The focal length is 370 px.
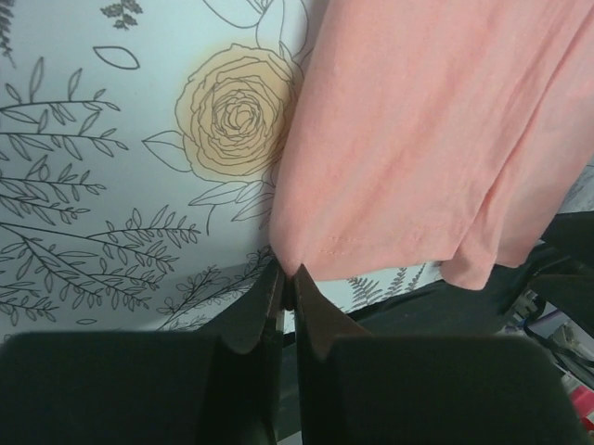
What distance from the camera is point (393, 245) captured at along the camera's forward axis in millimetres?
171

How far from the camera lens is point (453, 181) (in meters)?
0.167

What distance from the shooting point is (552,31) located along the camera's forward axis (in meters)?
0.144

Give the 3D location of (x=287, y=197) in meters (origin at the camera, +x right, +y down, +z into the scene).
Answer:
(-0.001, -0.010, 0.120)

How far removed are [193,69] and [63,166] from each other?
0.040m

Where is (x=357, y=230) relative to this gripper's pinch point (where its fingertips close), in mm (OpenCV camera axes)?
(30, -16, 3)

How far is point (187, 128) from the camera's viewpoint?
0.098m

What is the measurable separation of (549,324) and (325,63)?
0.631m

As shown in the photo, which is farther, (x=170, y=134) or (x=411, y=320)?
(x=411, y=320)

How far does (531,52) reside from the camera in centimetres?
14.6

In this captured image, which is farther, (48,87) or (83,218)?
(83,218)

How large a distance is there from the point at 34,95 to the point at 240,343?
68mm

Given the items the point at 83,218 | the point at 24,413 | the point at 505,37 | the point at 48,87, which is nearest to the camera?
the point at 24,413

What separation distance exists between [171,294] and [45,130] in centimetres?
6.9

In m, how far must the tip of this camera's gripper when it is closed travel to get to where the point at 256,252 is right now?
0.017

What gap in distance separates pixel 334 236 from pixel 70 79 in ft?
0.334

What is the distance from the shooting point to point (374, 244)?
0.539 ft

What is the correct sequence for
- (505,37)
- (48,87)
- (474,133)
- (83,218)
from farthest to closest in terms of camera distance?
(474,133) > (505,37) > (83,218) > (48,87)

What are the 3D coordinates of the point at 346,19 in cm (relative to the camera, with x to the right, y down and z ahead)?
(1.5, -5.5, 9.7)

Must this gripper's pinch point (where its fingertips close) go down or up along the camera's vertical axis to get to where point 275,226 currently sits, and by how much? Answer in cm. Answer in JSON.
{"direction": "up", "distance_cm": 1.8}

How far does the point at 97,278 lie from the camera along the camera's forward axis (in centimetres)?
11.2

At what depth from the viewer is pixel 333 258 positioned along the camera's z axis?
155 mm

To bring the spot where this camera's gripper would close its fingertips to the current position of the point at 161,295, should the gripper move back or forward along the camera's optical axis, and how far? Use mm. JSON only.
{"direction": "back", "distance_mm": 21}

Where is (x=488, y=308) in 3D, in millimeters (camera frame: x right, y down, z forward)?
(191, 79, 346)

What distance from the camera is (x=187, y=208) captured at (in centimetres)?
11.3

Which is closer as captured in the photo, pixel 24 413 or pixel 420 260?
pixel 24 413
